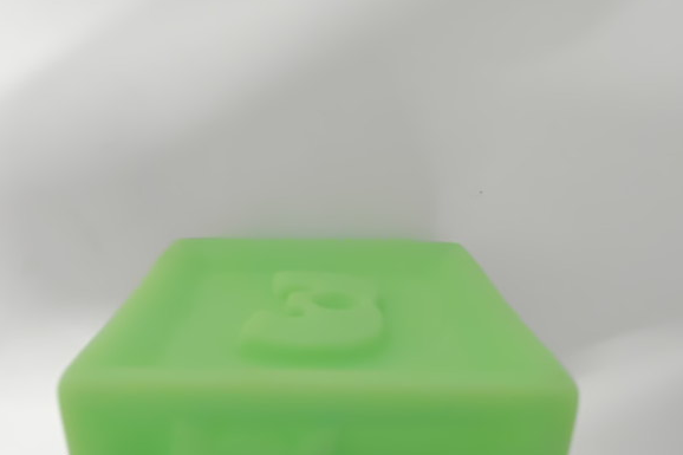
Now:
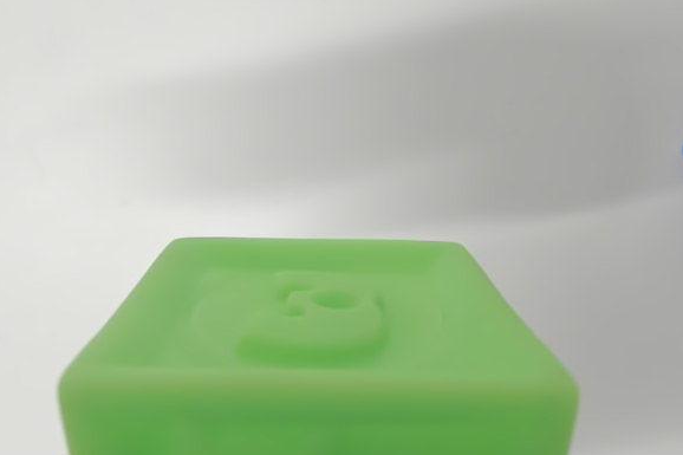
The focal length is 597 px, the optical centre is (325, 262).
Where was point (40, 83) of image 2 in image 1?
[48, 61]
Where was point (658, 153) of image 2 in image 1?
out of view
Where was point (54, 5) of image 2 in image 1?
out of view
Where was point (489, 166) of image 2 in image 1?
out of view
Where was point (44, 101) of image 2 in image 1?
[65, 96]
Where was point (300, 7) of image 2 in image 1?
out of view
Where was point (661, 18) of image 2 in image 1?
out of view
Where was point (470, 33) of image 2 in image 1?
out of view
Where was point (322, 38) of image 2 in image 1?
out of view
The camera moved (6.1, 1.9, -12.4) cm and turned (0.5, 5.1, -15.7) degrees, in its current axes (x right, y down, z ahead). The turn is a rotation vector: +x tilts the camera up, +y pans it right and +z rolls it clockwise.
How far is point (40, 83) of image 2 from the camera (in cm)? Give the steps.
Match in image 1: (48, 61)
Lens distortion: small
Corrected for the turn = (48, 61) rotated by (-0.5, -5.1, 15.7) degrees = (50, -19)
Disparity in y = -19 − 83 = -102 px
Pixels from centre = -19 − 262 = -281 px
Depth = (focal length × move down − pixels from centre × move ahead) / disparity = (597 × 1.9 − (-281) × (-12.4)) / (-102) = (1134.3 − 3484.4) / (-102) = -2350.1 / (-102) = 23.0 cm
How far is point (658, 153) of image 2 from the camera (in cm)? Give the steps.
Match in image 1: out of view, so can't triangulate
Depth by eye ≈ 23.7 cm
